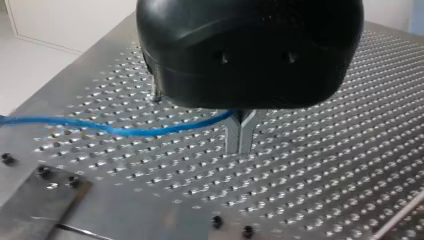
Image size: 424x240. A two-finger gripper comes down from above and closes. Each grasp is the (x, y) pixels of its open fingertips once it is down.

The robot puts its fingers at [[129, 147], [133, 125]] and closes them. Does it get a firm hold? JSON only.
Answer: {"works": true}

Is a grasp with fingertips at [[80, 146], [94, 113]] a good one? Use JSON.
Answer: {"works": false, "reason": "slips"}

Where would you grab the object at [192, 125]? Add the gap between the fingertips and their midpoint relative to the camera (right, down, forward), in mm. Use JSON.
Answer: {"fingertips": [[134, 146], [138, 127]], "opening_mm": 31, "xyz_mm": [-90, 8, 345]}

